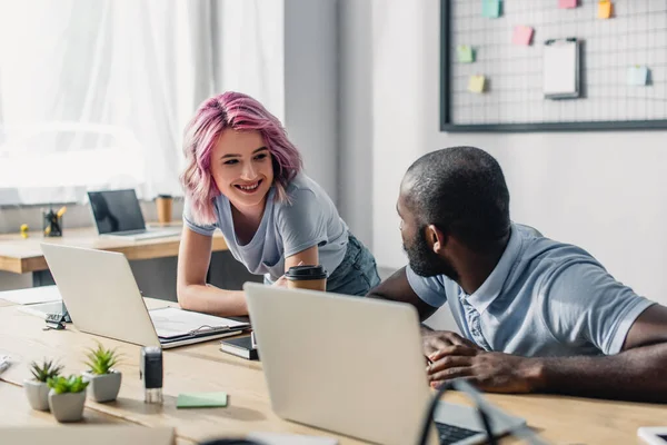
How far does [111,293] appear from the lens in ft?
5.86

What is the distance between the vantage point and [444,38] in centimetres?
361

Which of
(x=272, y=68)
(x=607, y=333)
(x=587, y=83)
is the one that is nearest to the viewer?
(x=607, y=333)

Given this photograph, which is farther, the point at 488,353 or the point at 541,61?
the point at 541,61

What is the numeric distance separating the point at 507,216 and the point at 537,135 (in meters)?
1.83

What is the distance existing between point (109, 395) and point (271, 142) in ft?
3.17

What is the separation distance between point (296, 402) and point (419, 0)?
9.03 ft

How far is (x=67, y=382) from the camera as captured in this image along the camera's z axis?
133cm

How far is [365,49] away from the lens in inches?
155

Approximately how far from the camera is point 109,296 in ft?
5.92

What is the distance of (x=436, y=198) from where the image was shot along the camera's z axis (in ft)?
5.28

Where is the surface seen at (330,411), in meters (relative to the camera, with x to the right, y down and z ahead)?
(0.00, 0.27, 1.23)

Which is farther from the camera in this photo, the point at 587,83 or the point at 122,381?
the point at 587,83

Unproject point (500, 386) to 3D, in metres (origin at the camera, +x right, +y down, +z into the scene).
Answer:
(0.27, 0.27, 1.42)

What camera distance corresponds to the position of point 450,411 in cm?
131

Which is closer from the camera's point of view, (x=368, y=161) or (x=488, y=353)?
(x=488, y=353)

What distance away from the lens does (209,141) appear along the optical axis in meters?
2.20

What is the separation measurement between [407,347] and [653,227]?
2259mm

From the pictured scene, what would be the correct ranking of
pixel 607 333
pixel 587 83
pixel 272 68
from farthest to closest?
pixel 272 68 > pixel 587 83 > pixel 607 333

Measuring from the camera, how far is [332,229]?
2396mm

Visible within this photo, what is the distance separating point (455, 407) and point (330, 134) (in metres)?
2.83

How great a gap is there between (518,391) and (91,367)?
27.8 inches

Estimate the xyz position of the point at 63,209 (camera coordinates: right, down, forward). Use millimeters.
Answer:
(-1062, -50, 3416)
